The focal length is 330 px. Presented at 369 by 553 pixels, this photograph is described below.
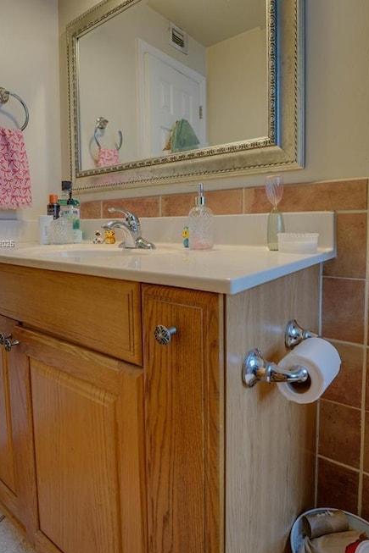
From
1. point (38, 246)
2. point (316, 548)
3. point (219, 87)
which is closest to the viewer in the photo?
point (316, 548)

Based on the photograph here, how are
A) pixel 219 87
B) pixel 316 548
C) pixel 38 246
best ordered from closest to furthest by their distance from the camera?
pixel 316 548 → pixel 219 87 → pixel 38 246

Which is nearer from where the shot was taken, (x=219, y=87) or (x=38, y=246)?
(x=219, y=87)

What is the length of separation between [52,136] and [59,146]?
5 cm

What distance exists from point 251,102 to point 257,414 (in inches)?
31.2

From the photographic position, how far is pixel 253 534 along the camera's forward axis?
62 centimetres

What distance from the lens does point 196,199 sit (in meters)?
1.01

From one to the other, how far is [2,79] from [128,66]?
1.73ft

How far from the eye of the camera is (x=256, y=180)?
92cm

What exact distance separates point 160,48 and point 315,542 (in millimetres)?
1434

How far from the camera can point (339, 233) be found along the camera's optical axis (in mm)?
798

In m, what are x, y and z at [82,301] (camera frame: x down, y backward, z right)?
(0.04, -0.62, -0.19)

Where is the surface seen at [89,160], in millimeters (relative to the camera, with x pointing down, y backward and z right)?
(-508, -1348, -411)

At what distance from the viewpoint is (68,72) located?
1355 mm

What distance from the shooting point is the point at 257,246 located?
0.91 metres

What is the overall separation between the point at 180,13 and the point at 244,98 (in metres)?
0.40

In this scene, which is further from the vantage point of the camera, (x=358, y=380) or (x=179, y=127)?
(x=179, y=127)

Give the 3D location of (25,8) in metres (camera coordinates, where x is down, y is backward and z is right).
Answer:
(-1.14, -1.25, -0.67)

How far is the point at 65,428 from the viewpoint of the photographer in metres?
0.70

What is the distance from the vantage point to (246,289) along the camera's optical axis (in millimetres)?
462

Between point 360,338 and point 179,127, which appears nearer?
point 360,338

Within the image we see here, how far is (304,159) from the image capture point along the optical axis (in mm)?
830

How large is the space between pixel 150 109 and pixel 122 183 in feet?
0.95
